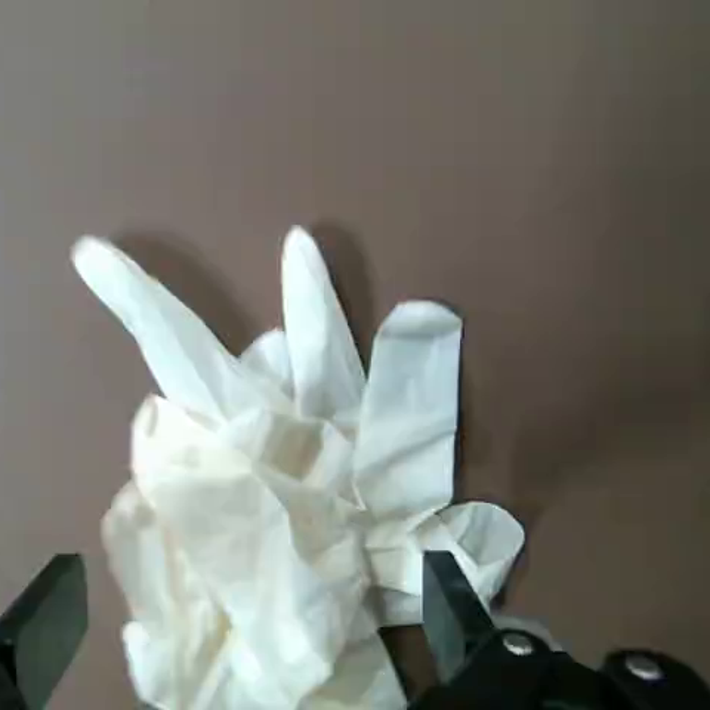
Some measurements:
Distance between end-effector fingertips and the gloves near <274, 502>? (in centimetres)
roughly 1.6 cm

